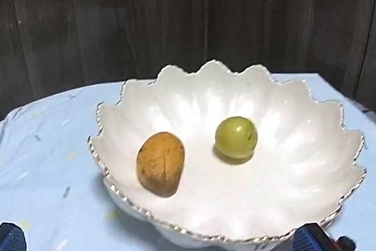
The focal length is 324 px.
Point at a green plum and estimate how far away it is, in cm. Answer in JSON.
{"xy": [234, 139], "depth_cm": 34.4}
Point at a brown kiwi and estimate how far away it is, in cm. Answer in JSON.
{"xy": [161, 164], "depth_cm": 32.2}
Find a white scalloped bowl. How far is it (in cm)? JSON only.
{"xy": [310, 197], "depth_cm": 30.4}
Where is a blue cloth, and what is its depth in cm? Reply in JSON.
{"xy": [57, 249], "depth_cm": 27.9}
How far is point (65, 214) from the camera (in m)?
0.314
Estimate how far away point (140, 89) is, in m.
0.402
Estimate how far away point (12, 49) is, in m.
0.483
